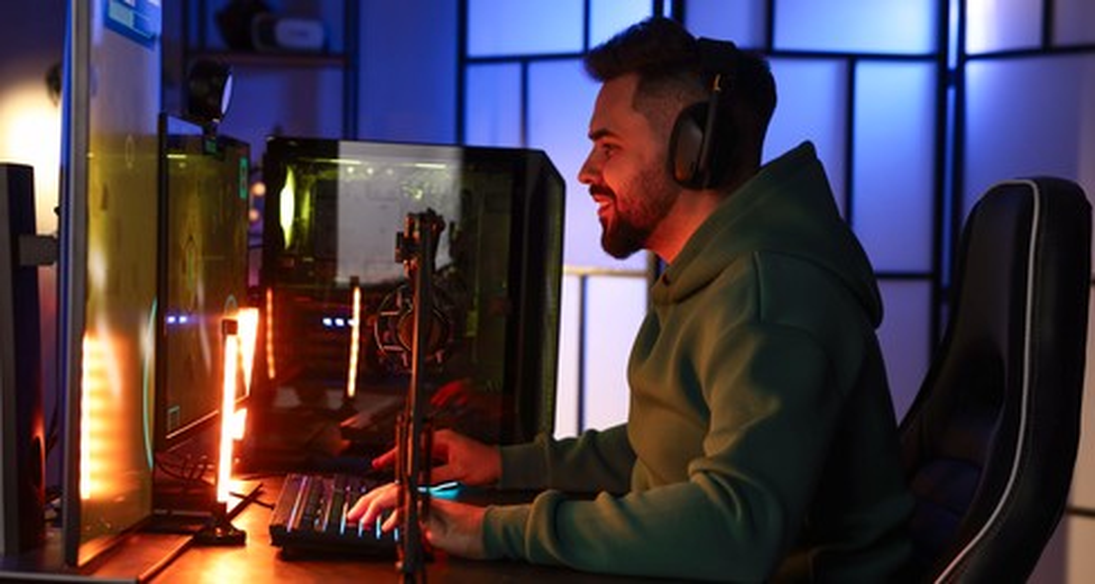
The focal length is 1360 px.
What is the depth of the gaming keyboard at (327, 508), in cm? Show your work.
Opposite edges: (269, 530), (396, 532)
Actual span ≈ 12.8 cm
Apparent span = sqrt((396 - 269)^2 + (532 - 530)^2) = 127 px
Distance from the camera = focal length * actual span / apparent span = 1360 * 12.8 / 127 = 137.1 cm
